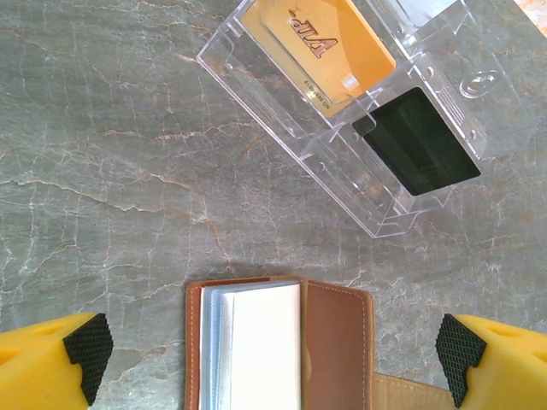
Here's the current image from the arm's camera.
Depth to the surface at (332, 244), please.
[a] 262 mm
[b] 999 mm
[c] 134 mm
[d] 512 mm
[a]
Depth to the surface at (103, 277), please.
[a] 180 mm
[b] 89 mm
[a]
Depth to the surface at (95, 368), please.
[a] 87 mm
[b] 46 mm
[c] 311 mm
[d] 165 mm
[a]
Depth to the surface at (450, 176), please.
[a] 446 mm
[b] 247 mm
[b]
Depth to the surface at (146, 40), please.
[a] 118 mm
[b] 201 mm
[b]
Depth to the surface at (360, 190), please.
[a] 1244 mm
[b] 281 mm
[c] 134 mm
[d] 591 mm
[b]
